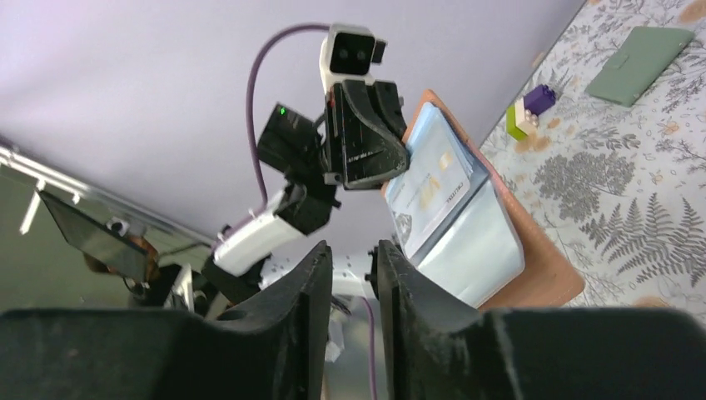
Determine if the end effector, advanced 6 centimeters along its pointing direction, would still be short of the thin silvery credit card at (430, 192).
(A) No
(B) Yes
B
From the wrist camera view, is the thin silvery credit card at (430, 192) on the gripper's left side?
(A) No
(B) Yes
A
